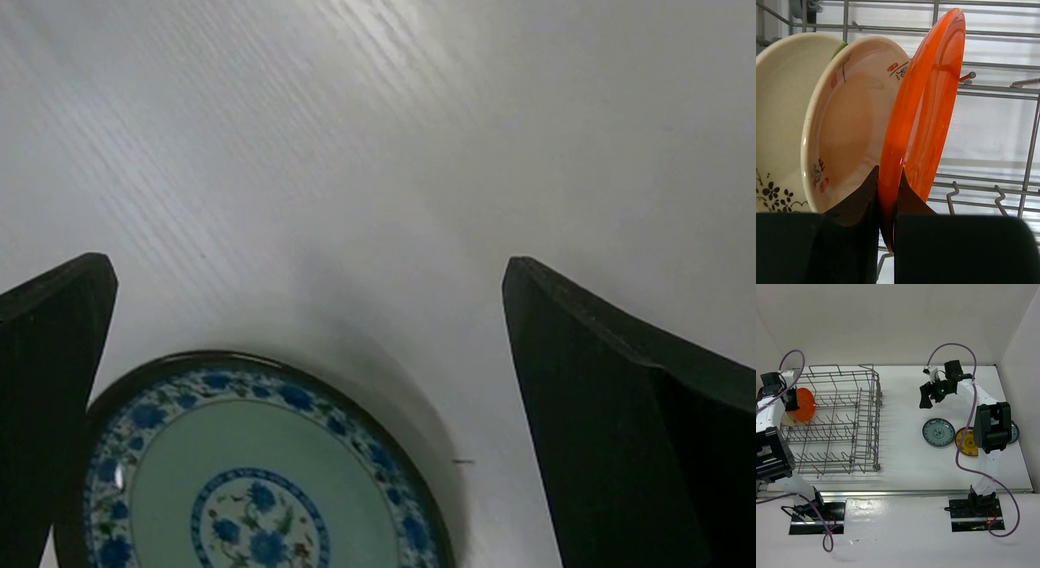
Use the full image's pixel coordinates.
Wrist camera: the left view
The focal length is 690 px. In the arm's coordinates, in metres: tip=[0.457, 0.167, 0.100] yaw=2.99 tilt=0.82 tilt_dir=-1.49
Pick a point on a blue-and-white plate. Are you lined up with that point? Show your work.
Blue-and-white plate: at (262, 505)
Spot straight below the gripper: (376, 224)
Error right in the image ≈ -0.041 m
Error up in the image ≈ -0.104 m
Image right, in the arm's axes = (cos(yaw), sin(yaw)) = (cos(2.99), sin(2.99)) = (-0.989, 0.151)
Image up, in the arm's axes = (-sin(yaw), cos(yaw)) = (-0.151, -0.989)
Move = error right × image right + error up × image up = -0.041 × (-0.989, 0.151) + (-0.104) × (-0.151, -0.989) = (0.056, 0.097) m
Goal = tip + move = (0.457, 0.167) + (0.056, 0.097) = (0.513, 0.264) m
Length of the move = √(0.056² + 0.097²) = 0.112 m
Lined up (within 0.02 m)? 0.112 ≥ 0.02, so no
